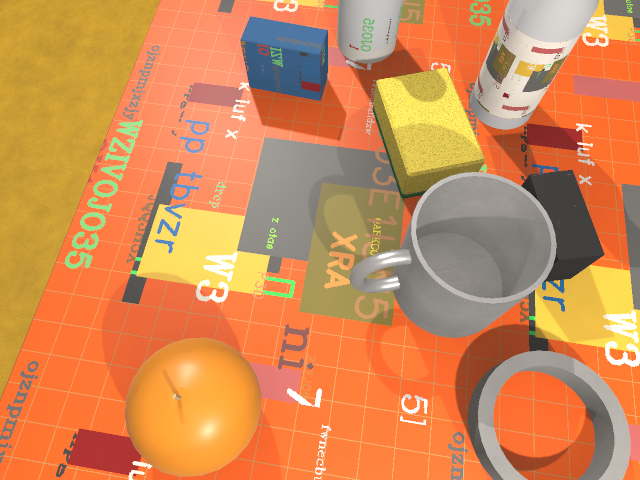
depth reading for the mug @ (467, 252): 38.3 centimetres.
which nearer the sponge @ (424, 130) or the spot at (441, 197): The spot at (441, 197).
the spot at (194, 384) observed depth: 27.6 centimetres.
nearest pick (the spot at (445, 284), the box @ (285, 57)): The spot at (445, 284).
